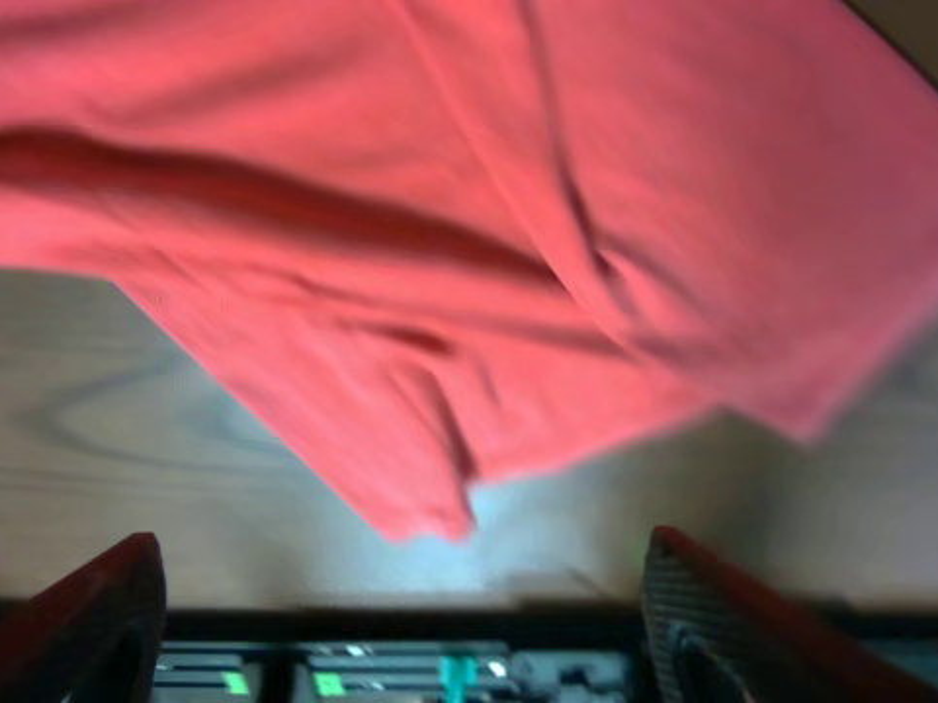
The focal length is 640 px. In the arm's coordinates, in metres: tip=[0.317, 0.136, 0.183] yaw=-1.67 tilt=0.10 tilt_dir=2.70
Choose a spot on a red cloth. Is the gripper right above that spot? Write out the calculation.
Red cloth: at (511, 227)
Going straight down, the gripper lands at: (417, 198)
Gap right in the image ≈ 0.039 m
Gap up in the image ≈ -0.012 m
Image right, in the arm's axes = (cos(yaw), sin(yaw)) = (cos(-1.67), sin(-1.67)) = (-0.099, -0.995)
Image up, in the arm's axes = (-sin(yaw), cos(yaw)) = (0.995, -0.099)
Move = gap right × image right + gap up × image up = 0.039 × (-0.099, -0.995) + (-0.012) × (0.995, -0.099) = (-0.016, -0.038) m
Target = tip + move = (0.317, 0.136) + (-0.016, -0.038) = (0.301, 0.098) m
Length of the move = √((-0.016)² + (-0.038)²) = 0.041 m
Lined up (within 0.02 m)? 0.041 ≥ 0.02, so no
